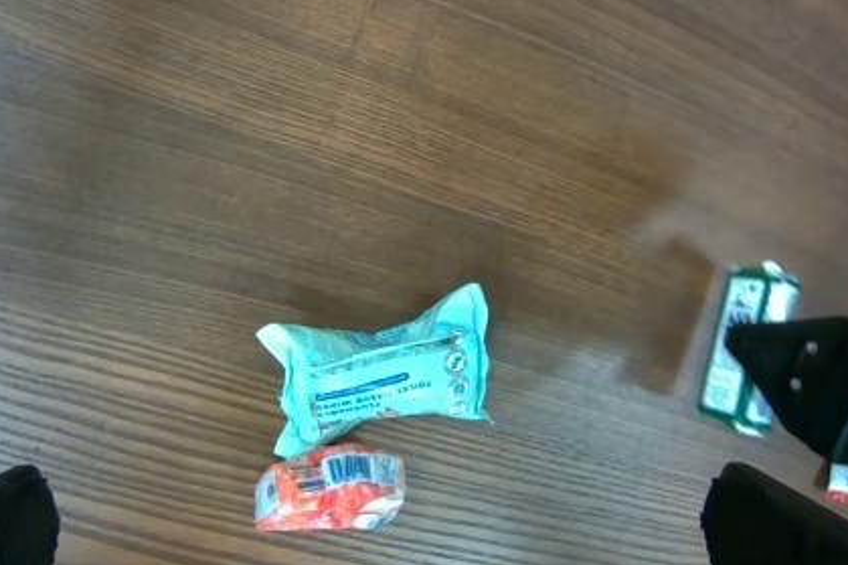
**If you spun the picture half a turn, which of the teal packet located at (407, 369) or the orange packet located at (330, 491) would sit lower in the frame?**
the teal packet

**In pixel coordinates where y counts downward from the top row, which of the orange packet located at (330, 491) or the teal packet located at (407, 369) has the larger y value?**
the orange packet

